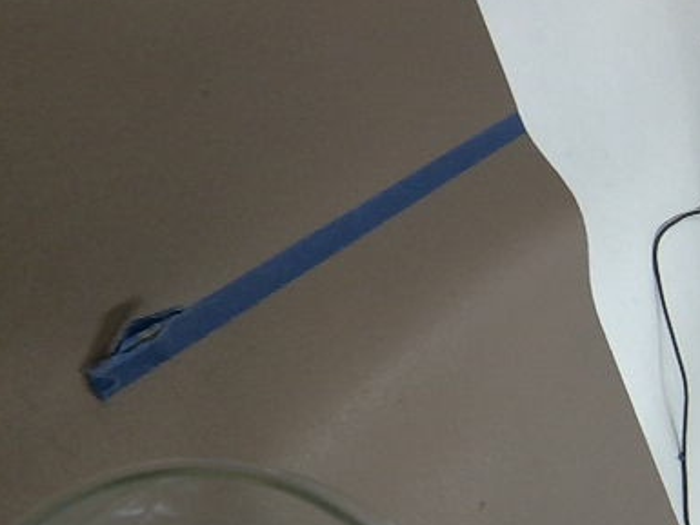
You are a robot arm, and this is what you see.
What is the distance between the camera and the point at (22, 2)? Approximately 0.235m
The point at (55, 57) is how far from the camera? Approximately 0.238m
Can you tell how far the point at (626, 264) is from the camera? Approximately 0.606m
